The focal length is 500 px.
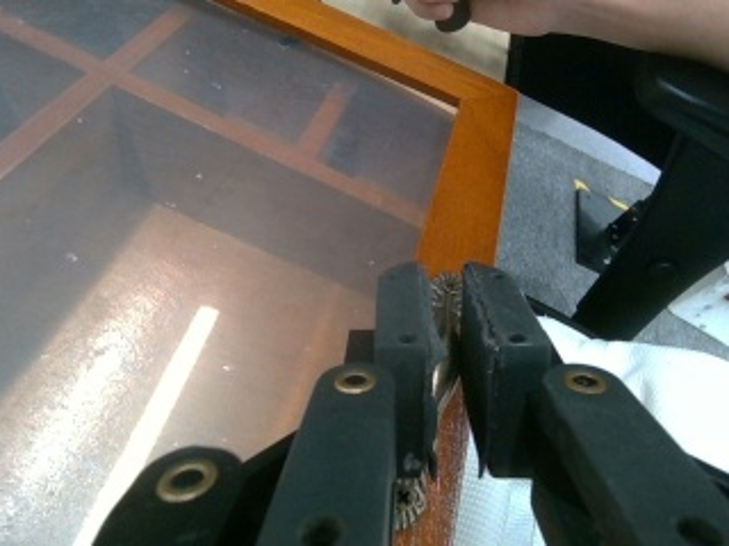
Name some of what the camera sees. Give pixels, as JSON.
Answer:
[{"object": "glass lid", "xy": [156, 376]}]

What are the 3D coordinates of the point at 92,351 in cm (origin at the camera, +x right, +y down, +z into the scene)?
(-8.5, 2.5, 15.9)

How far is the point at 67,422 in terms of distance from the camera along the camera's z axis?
149 mm

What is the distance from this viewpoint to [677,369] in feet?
0.840

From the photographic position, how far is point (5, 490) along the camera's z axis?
0.456 feet

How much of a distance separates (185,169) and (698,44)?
292mm

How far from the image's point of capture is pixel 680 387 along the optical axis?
0.247 m

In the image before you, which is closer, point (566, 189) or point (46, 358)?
point (46, 358)

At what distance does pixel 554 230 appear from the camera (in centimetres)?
133.0

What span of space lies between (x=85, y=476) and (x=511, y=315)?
13.1 cm

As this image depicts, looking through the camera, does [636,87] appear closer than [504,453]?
No

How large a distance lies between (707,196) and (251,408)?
0.336m

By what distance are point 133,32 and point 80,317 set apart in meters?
0.158

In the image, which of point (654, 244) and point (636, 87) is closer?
point (636, 87)

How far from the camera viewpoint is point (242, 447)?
0.530ft

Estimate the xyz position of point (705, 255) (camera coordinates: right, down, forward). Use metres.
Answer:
(0.263, -0.013, 0.364)

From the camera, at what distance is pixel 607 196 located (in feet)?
4.908

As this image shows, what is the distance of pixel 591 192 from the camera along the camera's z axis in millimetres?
1481
